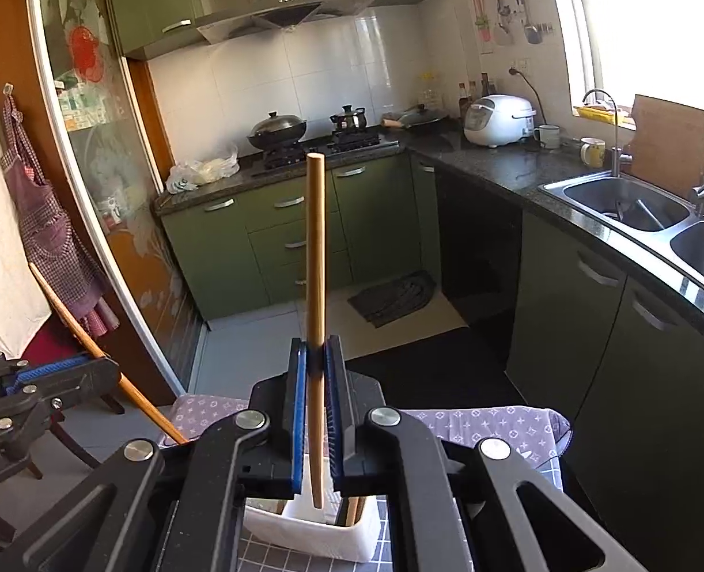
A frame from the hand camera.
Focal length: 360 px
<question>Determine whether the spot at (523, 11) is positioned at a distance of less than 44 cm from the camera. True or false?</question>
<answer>false</answer>
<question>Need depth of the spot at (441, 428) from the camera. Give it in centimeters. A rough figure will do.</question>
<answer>45 cm</answer>
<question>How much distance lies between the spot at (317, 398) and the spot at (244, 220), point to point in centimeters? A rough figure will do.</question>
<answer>163 cm</answer>
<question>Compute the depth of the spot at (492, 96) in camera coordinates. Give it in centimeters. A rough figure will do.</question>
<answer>129 cm</answer>
